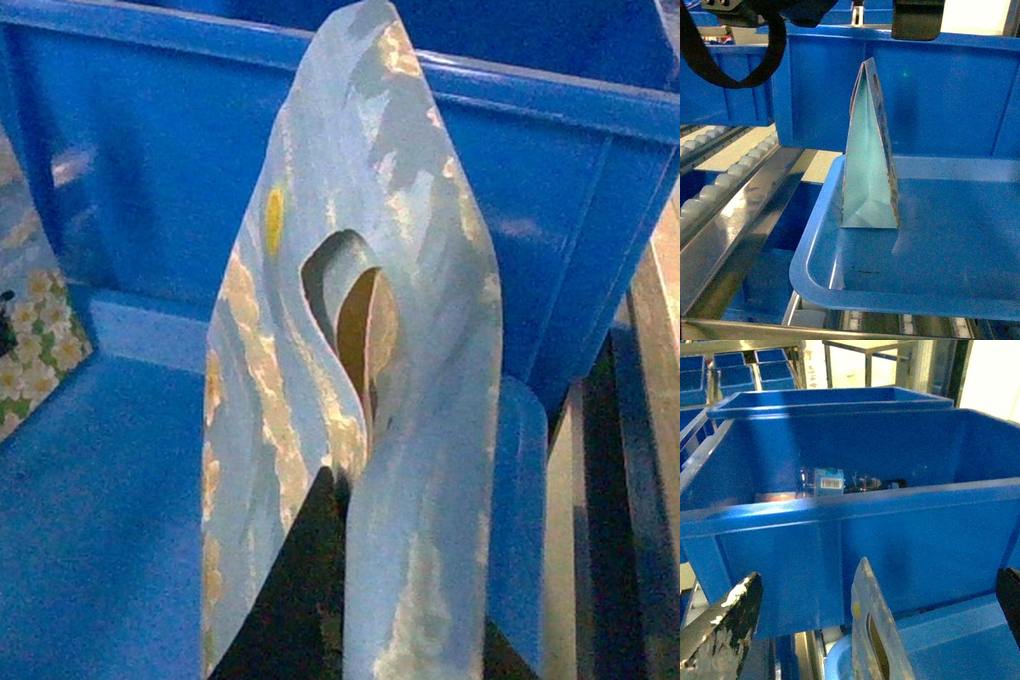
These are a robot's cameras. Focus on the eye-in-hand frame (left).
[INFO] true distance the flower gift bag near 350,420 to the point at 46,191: 13.6 inches
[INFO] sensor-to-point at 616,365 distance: 15.2 inches
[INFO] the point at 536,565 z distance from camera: 10.7 inches
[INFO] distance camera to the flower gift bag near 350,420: 3.6 inches
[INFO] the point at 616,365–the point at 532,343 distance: 2.4 inches
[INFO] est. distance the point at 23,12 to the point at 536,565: 13.1 inches
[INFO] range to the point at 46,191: 14.9 inches
